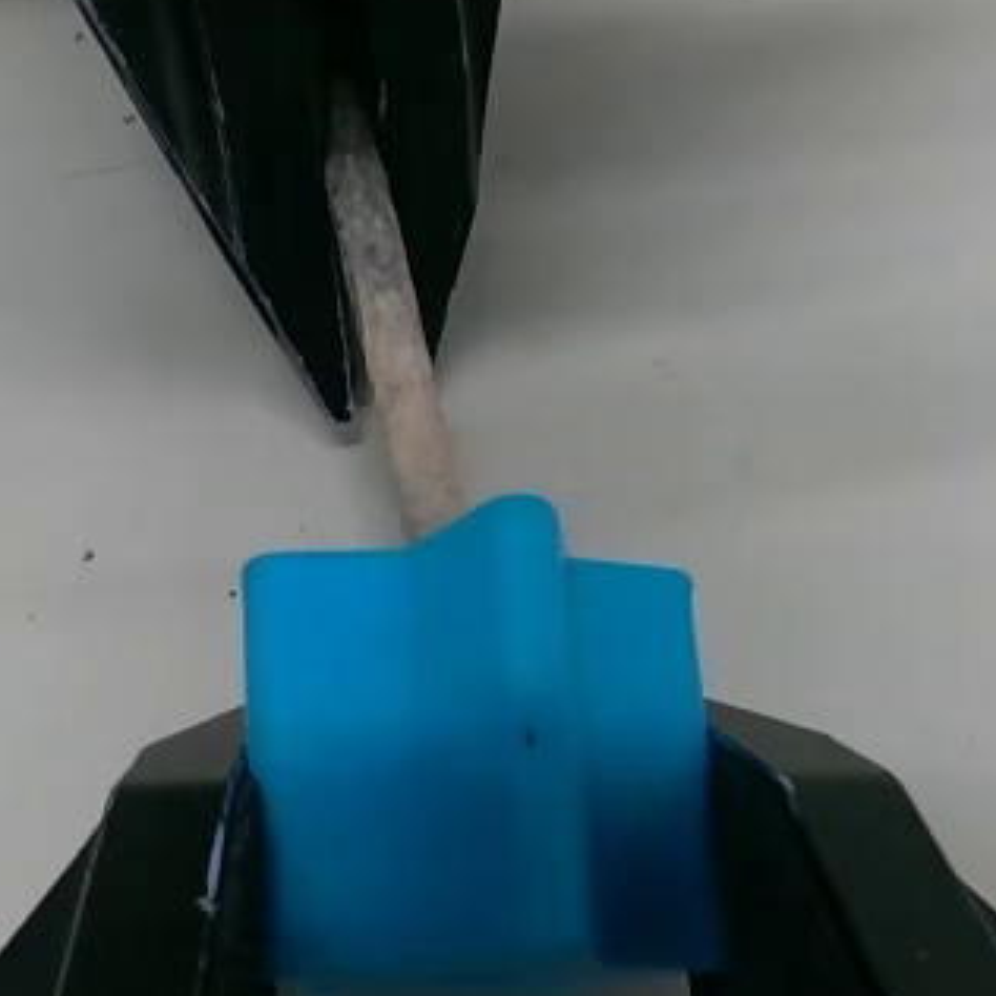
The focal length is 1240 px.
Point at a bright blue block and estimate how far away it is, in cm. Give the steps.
Position in the image: (461, 802)
Edge pixels: (459, 518), (496, 983)
Apparent size = sqrt((496 - 459)^2 + (983 - 518)^2) = 466 px
Actual size ≈ 2.9 cm
Distance = focal length * actual size / apparent size = 1240 * 2.9 / 466 = 7.7 cm
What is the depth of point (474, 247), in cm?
12.1
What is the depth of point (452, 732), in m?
0.076
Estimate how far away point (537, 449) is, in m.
0.114
